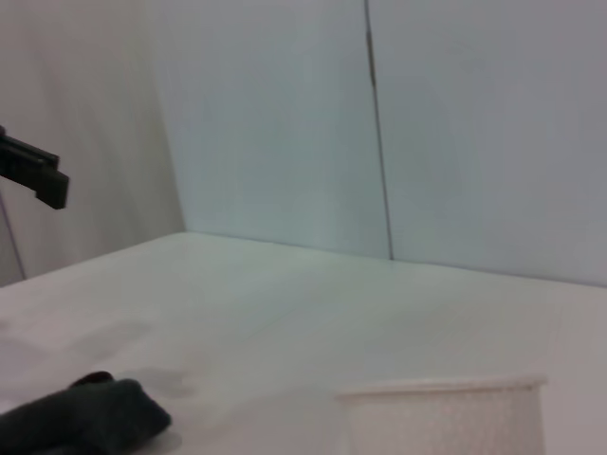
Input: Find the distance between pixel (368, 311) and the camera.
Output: 465 millimetres
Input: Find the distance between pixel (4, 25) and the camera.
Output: 1482 millimetres
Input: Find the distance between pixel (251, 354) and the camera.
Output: 420 millimetres
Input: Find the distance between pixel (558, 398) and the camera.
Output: 314 millimetres
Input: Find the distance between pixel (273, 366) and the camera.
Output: 396 millimetres
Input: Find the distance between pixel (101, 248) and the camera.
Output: 1452 millimetres
